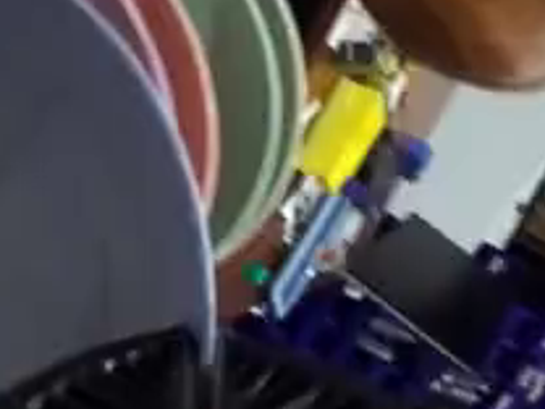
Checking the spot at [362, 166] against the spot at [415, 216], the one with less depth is the spot at [362, 166].
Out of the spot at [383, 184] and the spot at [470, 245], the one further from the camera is the spot at [470, 245].
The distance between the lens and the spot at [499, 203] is 4.40 m.
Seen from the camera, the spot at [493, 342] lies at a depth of 4.16 m.
